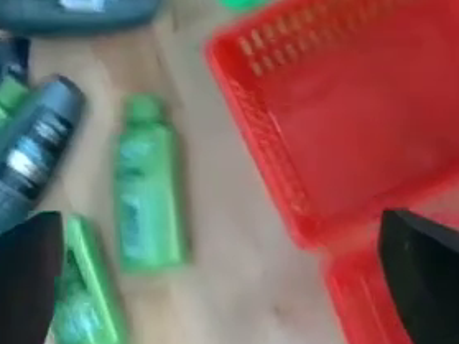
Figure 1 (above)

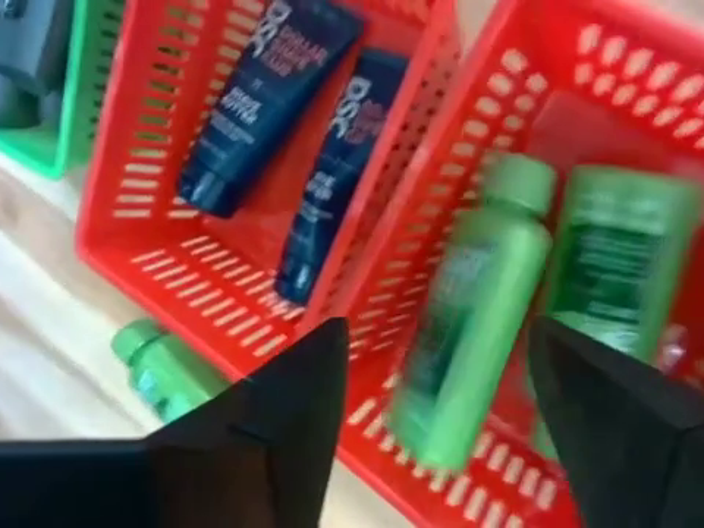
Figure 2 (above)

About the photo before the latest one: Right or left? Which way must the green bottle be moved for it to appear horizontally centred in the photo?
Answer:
right
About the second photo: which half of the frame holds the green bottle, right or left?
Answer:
right
